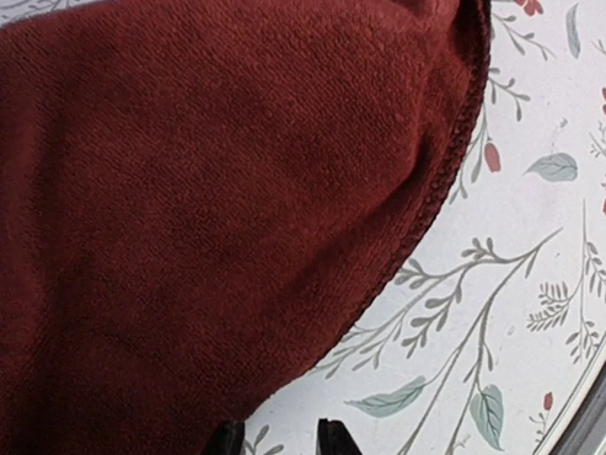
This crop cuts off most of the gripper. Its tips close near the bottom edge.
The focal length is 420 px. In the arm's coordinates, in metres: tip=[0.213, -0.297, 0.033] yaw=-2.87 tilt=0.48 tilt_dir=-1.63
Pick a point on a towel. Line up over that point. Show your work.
Towel: pixel (183, 172)
Spot straight below the gripper: (268, 402)
Offset right in the image ≈ -0.023 m
Offset up in the image ≈ 0.066 m
Image right, in the arm's axes = (cos(yaw), sin(yaw)) = (cos(-2.87), sin(-2.87)) = (-0.963, -0.268)
Image up, in the arm's axes = (-sin(yaw), cos(yaw)) = (0.268, -0.963)
Move = offset right × image right + offset up × image up = -0.023 × (-0.963, -0.268) + 0.066 × (0.268, -0.963) = (0.040, -0.057) m
Target = tip + move = (0.213, -0.297) + (0.040, -0.057) = (0.253, -0.354) m
Distance to move = √(0.040² + (-0.057)²) = 0.070 m
Lined up before the move (within 0.02 m)? 0.070 ≥ 0.02, so no
